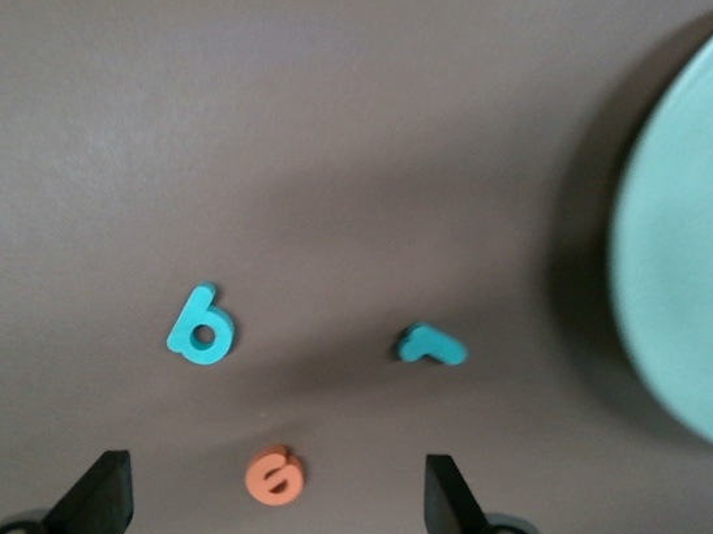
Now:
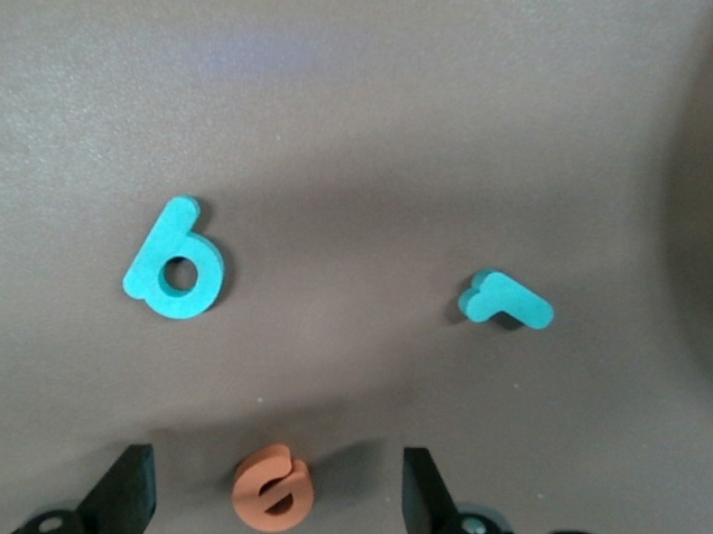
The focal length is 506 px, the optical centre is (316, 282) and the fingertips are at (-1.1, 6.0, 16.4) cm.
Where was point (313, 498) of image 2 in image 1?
[302, 482]
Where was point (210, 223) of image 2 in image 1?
[223, 299]
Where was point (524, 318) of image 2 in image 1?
[445, 357]
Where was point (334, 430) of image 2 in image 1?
[315, 434]
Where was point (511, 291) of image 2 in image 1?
[435, 338]
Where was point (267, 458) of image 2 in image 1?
[270, 455]
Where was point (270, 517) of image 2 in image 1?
[272, 495]
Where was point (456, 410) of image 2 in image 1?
[401, 421]
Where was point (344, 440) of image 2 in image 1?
[322, 441]
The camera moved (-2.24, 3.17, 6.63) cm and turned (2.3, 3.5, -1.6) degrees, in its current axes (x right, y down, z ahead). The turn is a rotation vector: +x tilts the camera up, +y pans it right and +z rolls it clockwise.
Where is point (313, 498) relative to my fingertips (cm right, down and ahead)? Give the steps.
Same point in image 1: (302, 482)
Lens distortion: small
With the camera's turn undone = (302, 482) rotated by (-2.3, -3.5, 1.6) degrees = (264, 506)
Parallax in x = 264 - 313 = -49 px
Pixels from centre = 264 - 316 = -52 px
Depth = (focal length · move right - pixels from centre · move ahead) / parallax = (506 · (-2.24) - (-52) · 6.63) / (-49) = (-1133.44 - (-344.76)) / (-49) = -788.68 / (-49) = 16.1 cm
Right of the camera = (x - centre x) · depth / focal length = (313 - 316) · 16.1 / 506 = -0.1 cm
Down from the camera = (y - centre y) · depth / focal length = (498 - 282) · 16.1 / 506 = 6.9 cm
Offset = (right, down, depth) - fingertips = (-0.1, 6.9, 16.1) - (-1.1, 6.0, 16.4) = (1.0, 0.9, -0.3) cm
If I closed now, would that point be between the fingertips? yes
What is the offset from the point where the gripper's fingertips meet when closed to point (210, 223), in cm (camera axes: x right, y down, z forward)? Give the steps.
Same point in image 1: (223, 299)
Lens distortion: small
With the camera's turn undone = (223, 299) rotated by (-2.3, -3.5, 1.6) degrees = (190, 317)
Parallax in y = 317 - 223 = 94 px
Pixels from centre = 317 - 282 = 35 px
Depth = (focal length · move down - pixels from centre · move ahead) / parallax = (506 · 3.17 - 35 · 6.63) / 94 = (1604.02 - 232.05) / 94 = 1371.97 / 94 = 14.6 cm
Right of the camera = (x - centre x) · depth / focal length = (210 - 316) · 14.6 / 506 = -3.1 cm
Down from the camera = (y - centre y) · depth / focal length = (223 - 282) · 14.6 / 506 = -1.7 cm
Offset = (right, down, depth) - fingertips = (-3.1, -1.7, 14.6) - (-1.1, 6.0, 16.4) = (-2.0, -7.7, -1.8) cm
If I closed now, would that point be between the fingertips? no
